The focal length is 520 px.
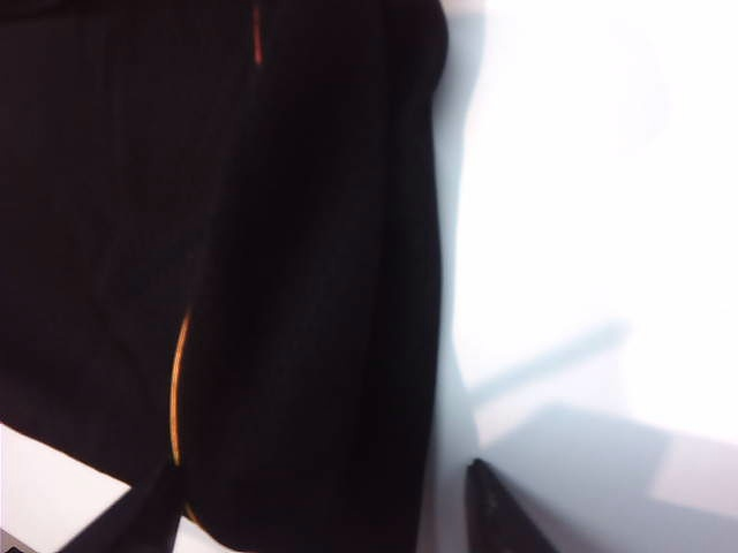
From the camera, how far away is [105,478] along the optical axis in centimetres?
17.0

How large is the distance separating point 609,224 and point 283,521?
92 mm

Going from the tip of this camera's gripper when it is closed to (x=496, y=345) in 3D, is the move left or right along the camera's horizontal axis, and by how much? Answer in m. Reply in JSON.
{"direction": "right", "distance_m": 0.033}

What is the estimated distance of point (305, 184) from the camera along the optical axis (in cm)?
10.6

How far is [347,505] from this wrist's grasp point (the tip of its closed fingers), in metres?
0.024

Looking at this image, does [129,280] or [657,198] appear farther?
[129,280]

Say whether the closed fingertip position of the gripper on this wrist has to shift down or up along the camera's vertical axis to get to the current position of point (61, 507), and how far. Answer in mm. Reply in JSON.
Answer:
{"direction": "down", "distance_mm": 46}

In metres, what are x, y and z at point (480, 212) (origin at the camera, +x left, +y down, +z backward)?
(-0.021, -0.012, -0.103)

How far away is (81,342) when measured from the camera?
16.5 centimetres

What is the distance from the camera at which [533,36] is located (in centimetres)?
9.4

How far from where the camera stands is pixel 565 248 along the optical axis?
0.096 m

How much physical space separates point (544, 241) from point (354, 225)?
3.6 centimetres

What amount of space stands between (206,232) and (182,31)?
0.158 ft

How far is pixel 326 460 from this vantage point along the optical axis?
0.113 meters

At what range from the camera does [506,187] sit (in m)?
0.100

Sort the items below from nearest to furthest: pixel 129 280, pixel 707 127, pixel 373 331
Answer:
pixel 707 127
pixel 373 331
pixel 129 280

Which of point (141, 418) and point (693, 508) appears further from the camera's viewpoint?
point (141, 418)

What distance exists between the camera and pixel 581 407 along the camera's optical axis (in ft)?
0.322

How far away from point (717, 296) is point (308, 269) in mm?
73

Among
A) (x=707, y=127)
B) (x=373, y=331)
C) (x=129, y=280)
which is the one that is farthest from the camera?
(x=129, y=280)

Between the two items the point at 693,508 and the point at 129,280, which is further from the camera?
the point at 129,280

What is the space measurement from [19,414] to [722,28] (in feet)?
0.720

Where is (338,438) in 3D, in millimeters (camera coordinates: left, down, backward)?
(8, 35, -112)

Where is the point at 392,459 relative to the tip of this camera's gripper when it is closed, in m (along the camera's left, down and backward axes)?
(-0.013, 0.002, -0.016)

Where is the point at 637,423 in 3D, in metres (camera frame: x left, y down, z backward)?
(-0.047, 0.026, -0.094)

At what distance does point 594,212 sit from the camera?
0.093 metres

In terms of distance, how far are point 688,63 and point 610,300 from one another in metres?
0.040
